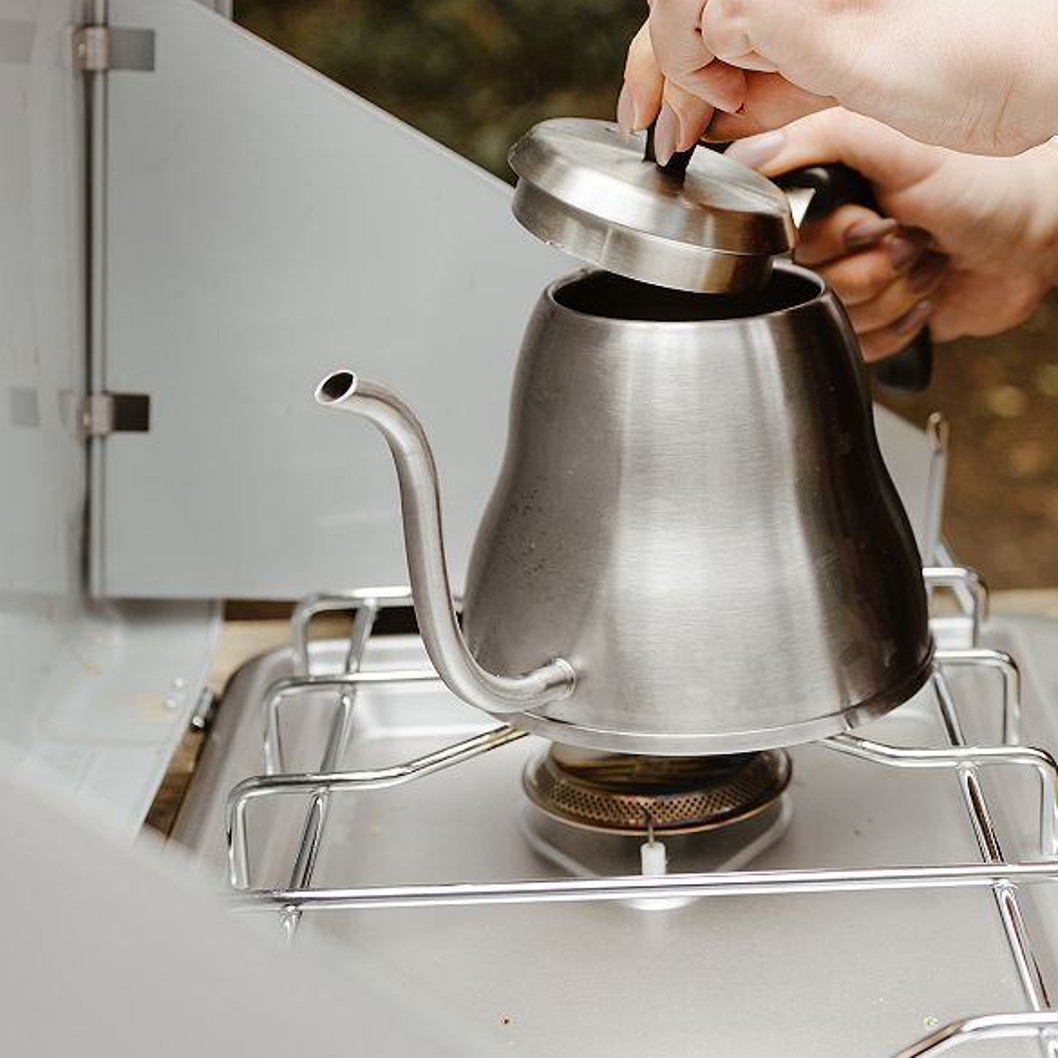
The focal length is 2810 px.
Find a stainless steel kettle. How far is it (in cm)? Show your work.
Position in the image: (675, 525)
Edges: (317, 395), (919, 590)
Size in the image = √((919 - 317)² + (590 - 395)²) = 633 px
Physical size ≈ 18.9 cm
Distance from the camera = focal length · physical size / size in the image = 2810 · 18.9 / 633 = 83.9 cm
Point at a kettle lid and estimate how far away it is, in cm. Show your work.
Position in the image: (650, 208)
Edges: (509, 161), (791, 248)
Size in the image = √((791 - 509)² + (248 - 161)²) = 295 px
Physical size ≈ 8.8 cm
Distance from the camera = focal length · physical size / size in the image = 2810 · 8.8 / 295 = 83.8 cm
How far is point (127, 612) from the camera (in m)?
1.07
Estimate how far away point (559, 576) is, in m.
0.84
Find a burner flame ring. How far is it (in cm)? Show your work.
Position in the image: (653, 789)
Edges: (523, 789), (787, 785)
Size in the image = √((787 - 523)² + (789 - 785)²) = 264 px
Physical size ≈ 8.5 cm
Distance from the camera = focal length · physical size / size in the image = 2810 · 8.5 / 264 = 90.5 cm
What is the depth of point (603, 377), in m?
0.84
